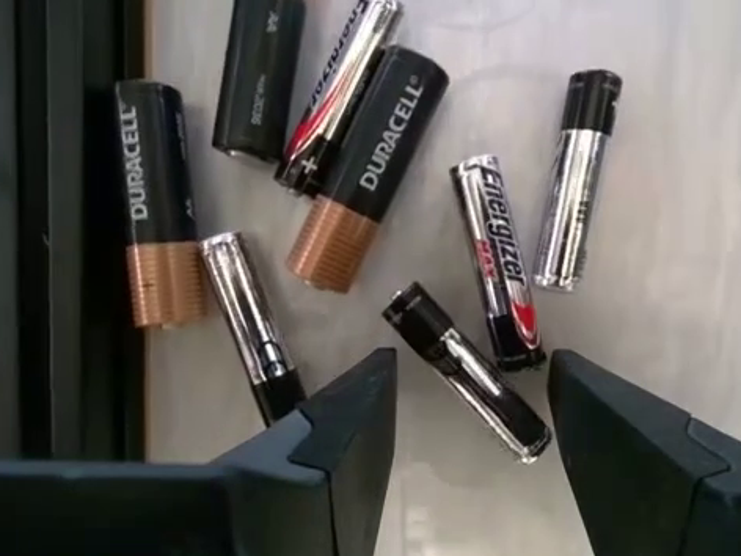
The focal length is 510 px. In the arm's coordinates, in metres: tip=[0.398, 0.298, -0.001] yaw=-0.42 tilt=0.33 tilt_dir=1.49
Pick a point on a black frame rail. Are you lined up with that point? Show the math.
Black frame rail: pixel (58, 220)
Spot straight below the gripper: (462, 376)
Error right in the image ~ -0.079 m
Error up in the image ~ 0.033 m
Image right, in the arm's axes = (cos(yaw), sin(yaw)) = (cos(-0.42), sin(-0.42)) = (0.913, -0.408)
Image up, in the arm's axes = (-sin(yaw), cos(yaw)) = (0.408, 0.913)
Move = error right * image right + error up * image up = -0.079 * (0.913, -0.408) + 0.033 * (0.408, 0.913) = (-0.059, 0.062) m
Target = tip + move = (0.398, 0.298) + (-0.059, 0.062) = (0.339, 0.360) m
Length of the move = sqrt((-0.059)**2 + 0.062**2) = 0.086 m
Lined up (within 0.02 m)? 0.086 >= 0.02, so no
